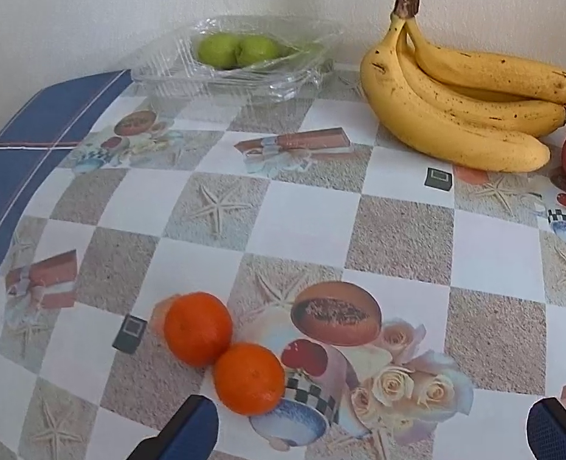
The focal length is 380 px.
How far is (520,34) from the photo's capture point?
0.280 metres

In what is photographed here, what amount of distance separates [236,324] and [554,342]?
19.3 centimetres

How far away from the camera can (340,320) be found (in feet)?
0.672

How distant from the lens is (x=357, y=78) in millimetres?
360

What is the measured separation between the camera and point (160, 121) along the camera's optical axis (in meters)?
0.353

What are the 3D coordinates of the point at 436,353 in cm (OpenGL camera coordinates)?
(8.4, -6.7, -18.4)

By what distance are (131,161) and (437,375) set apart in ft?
0.972

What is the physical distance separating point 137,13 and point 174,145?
0.795ft

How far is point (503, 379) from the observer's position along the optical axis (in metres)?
0.167

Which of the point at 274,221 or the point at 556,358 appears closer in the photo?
the point at 556,358

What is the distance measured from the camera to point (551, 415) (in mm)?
71

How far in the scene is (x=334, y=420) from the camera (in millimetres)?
172

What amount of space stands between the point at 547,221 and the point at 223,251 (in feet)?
0.760

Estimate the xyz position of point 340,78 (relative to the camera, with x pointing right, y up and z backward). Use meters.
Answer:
(0.052, 0.157, -0.362)

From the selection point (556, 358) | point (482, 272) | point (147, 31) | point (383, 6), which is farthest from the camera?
point (147, 31)

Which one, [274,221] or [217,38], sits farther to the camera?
[217,38]

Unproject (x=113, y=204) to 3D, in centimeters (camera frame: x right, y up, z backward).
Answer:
(-13.9, 2.4, -28.3)

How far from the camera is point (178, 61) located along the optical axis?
0.373 m

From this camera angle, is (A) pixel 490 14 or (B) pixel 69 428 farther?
(A) pixel 490 14

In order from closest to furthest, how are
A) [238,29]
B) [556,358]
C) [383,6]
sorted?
[556,358] < [383,6] < [238,29]

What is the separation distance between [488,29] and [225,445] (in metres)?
0.406

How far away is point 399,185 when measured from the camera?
0.840 ft

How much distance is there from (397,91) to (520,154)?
105mm
